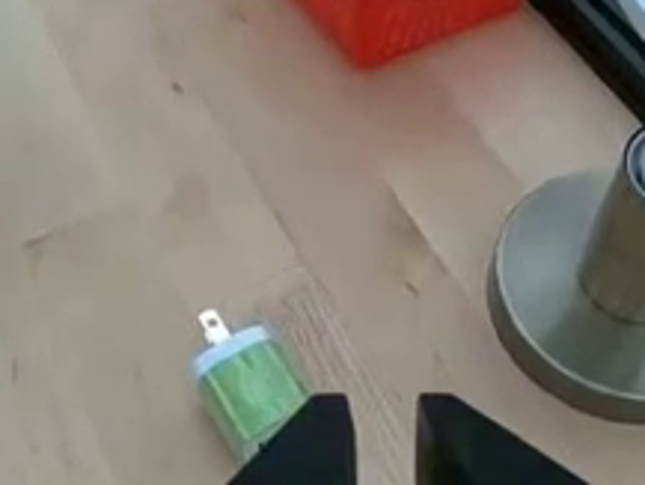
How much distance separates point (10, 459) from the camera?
1.027 ft

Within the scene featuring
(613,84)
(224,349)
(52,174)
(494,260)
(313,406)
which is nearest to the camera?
(313,406)

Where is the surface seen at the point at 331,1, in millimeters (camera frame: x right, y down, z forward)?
(3, -99, 399)

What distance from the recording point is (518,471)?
0.083 m

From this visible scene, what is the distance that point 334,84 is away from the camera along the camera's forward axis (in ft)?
1.366

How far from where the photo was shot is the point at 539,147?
0.399 metres

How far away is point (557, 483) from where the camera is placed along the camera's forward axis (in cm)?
8.0

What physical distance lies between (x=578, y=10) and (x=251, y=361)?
22.6 cm

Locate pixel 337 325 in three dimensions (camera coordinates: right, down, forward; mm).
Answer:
(5, 30, 347)

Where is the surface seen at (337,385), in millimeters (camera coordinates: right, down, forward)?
(5, 49, 333)

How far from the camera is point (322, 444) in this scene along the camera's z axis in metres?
0.089

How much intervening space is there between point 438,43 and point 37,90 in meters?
0.177

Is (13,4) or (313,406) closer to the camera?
(313,406)

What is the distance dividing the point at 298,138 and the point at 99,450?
15.3 centimetres

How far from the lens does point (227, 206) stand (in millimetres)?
377

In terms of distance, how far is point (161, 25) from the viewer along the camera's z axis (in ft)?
1.431

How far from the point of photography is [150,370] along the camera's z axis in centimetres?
33.4

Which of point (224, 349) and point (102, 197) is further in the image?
point (102, 197)

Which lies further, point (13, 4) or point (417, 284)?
point (13, 4)

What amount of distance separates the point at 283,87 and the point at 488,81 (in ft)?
0.290

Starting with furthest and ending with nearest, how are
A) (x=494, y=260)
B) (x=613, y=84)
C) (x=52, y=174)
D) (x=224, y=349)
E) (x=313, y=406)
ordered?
(x=613, y=84) → (x=52, y=174) → (x=494, y=260) → (x=224, y=349) → (x=313, y=406)

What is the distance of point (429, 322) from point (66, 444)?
0.437ft

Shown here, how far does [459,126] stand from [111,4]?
170mm
